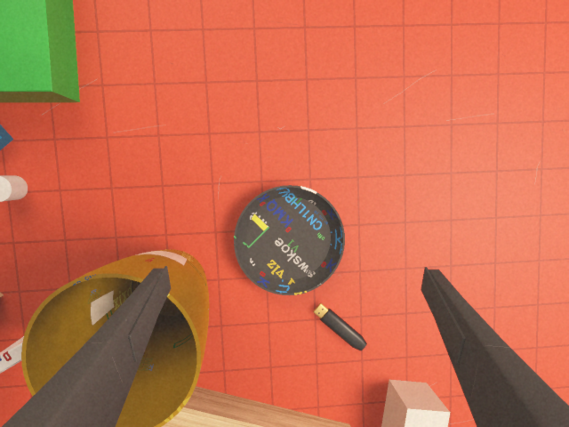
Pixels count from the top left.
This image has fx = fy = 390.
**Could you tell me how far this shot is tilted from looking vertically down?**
7°

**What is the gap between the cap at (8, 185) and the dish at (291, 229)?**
13.3 centimeters

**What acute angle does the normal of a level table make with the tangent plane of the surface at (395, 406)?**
0°

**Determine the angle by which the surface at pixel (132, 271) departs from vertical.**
0°

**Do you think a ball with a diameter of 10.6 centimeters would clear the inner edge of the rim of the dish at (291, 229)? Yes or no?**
No

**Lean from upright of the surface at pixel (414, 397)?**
0°

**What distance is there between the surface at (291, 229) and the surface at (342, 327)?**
7.5 centimeters

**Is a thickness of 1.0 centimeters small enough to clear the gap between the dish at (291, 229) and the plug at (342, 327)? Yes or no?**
Yes

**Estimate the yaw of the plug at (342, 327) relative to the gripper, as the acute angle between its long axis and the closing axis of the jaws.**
42°

